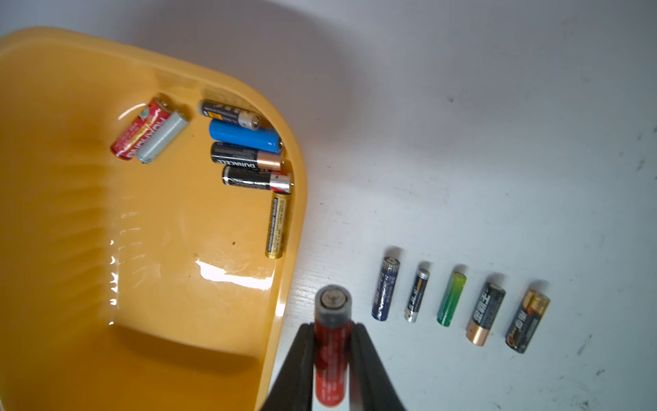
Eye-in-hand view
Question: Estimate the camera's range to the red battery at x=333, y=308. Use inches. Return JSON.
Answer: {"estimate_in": 3.2}

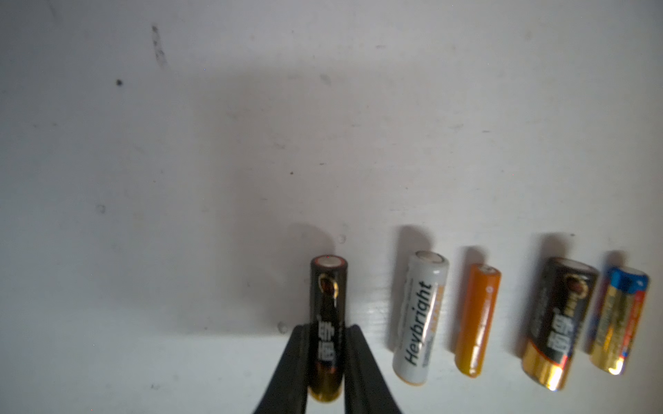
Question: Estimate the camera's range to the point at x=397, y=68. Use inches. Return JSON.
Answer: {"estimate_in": 3.2}

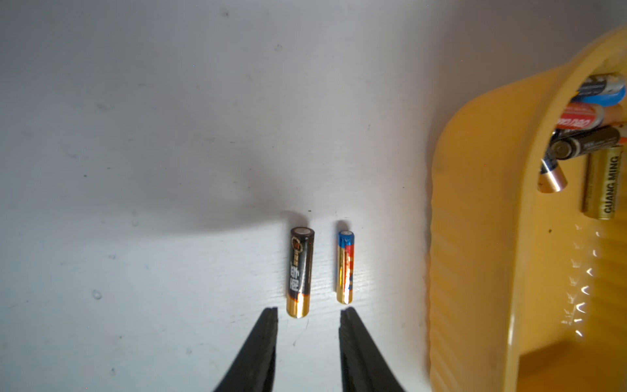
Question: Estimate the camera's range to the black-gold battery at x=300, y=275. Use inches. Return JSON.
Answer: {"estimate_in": 4.9}

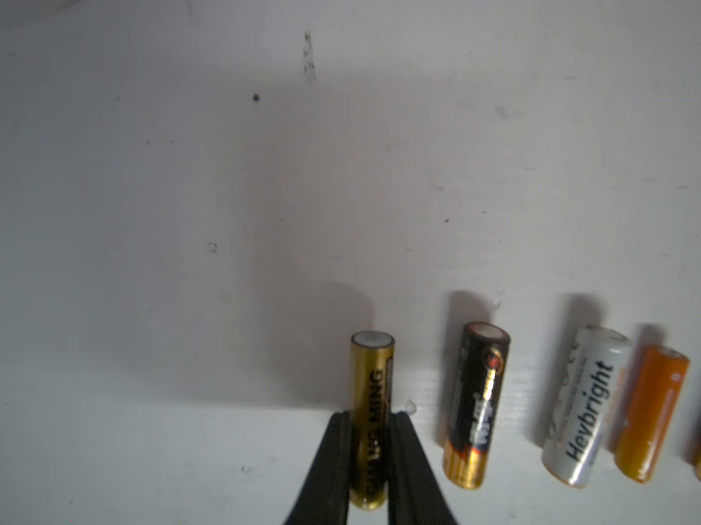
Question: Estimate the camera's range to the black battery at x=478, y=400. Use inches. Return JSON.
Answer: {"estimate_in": 3.4}

